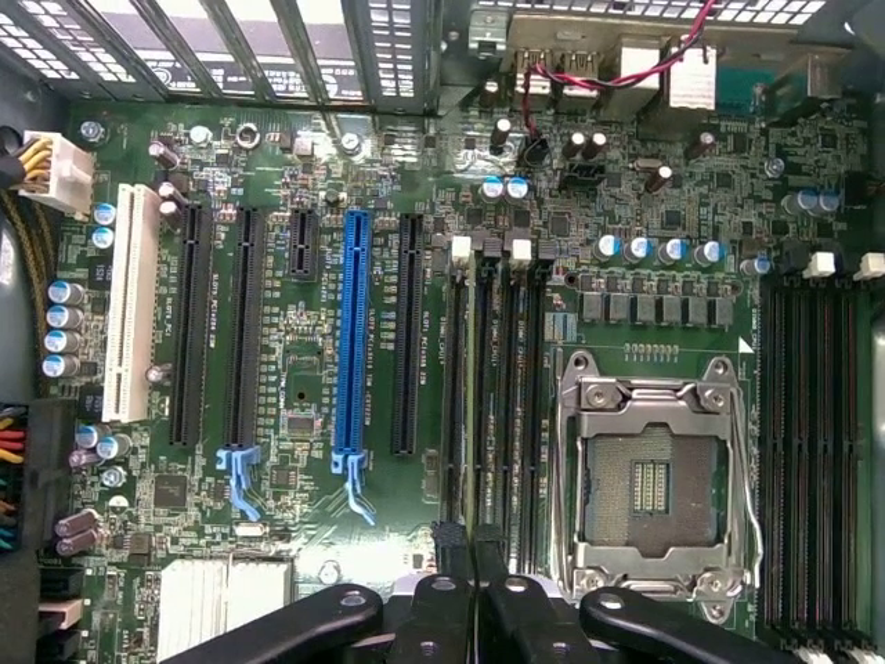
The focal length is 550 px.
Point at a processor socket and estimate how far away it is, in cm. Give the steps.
Position in the image: (650, 477)
Edge pixels: (551, 482), (751, 491)
Size in the image = √((751 − 551)² + (491 − 482)²) = 200 px
Physical size ≈ 7.9 cm
Distance from the camera = focal length × physical size / size in the image = 550 × 7.9 / 200 = 21.7 cm
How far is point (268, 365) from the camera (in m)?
0.212
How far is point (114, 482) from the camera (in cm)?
20.6
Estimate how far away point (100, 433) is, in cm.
20.2
